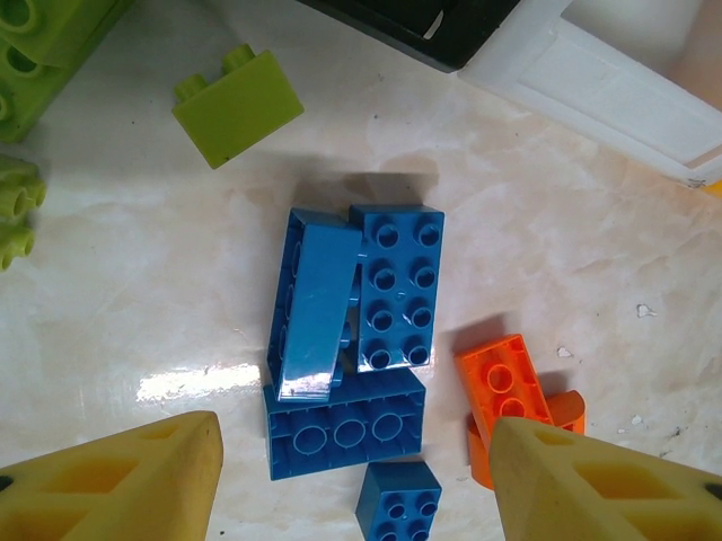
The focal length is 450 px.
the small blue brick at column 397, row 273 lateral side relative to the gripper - right
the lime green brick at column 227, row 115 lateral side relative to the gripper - left
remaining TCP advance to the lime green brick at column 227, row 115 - 6 cm
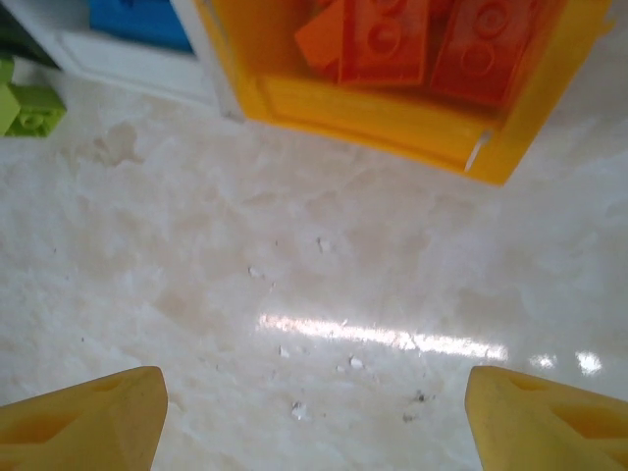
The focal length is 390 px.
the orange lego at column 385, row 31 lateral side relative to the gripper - right
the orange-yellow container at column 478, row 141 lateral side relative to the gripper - right
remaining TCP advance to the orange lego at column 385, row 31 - 9 cm
